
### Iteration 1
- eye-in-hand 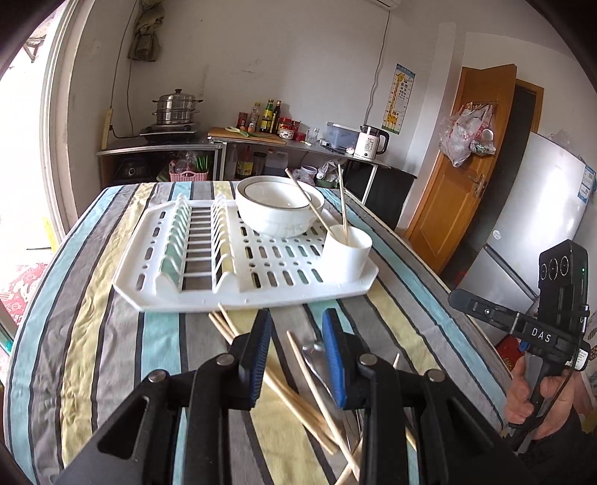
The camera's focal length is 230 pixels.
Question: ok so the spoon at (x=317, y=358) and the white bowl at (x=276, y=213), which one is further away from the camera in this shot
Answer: the white bowl

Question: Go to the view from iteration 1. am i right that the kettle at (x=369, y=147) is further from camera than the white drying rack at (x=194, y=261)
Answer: yep


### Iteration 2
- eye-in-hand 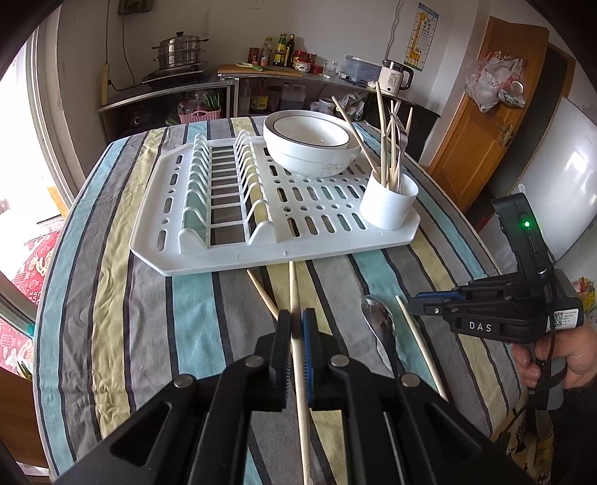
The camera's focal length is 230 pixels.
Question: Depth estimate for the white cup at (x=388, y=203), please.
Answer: 26.1 centimeters

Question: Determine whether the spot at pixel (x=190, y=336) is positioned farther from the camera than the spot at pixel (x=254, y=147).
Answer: nope

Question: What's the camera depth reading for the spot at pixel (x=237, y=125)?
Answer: 44.4 centimeters


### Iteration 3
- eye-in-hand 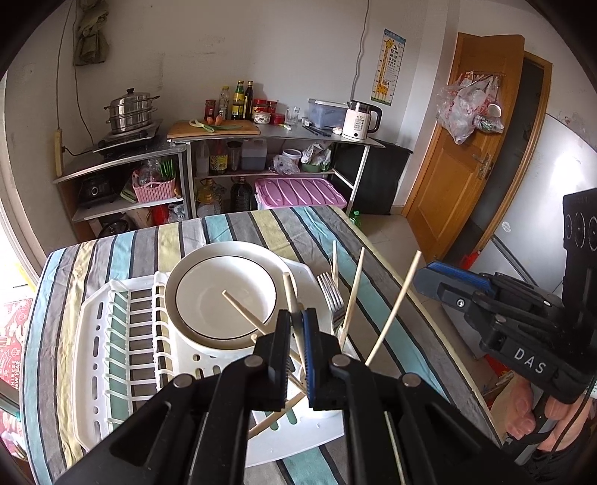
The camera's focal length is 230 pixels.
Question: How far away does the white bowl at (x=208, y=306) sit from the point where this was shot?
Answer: 26.2 centimeters

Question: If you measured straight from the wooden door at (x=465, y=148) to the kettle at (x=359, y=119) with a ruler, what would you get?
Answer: 81.5 centimeters

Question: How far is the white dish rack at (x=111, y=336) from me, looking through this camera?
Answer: 22.8 centimeters


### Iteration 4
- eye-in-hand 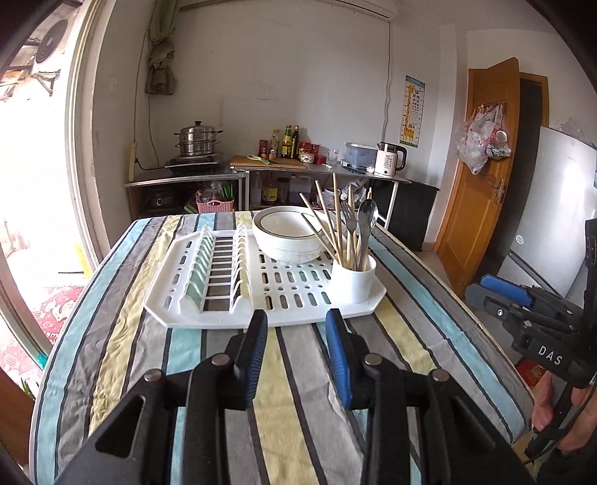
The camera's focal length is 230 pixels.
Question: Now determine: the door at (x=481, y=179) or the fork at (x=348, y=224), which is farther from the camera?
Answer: the door

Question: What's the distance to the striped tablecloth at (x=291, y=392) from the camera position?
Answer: 22.8 centimeters

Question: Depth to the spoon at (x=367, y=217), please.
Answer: 35.1 centimeters

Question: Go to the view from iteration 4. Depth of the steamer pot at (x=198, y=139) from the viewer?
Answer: 114.4 centimeters

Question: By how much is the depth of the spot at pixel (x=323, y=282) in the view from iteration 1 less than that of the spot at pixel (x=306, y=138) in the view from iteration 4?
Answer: 123.4 centimeters

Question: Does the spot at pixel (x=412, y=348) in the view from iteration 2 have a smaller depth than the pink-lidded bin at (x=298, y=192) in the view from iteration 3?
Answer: yep

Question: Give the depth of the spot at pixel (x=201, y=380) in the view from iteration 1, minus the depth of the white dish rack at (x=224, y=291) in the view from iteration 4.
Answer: -29.1 centimeters

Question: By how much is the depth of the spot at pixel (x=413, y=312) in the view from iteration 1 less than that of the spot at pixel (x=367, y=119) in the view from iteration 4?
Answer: 122.3 centimeters

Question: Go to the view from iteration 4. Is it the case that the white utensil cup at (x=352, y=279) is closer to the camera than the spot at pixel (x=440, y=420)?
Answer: nope

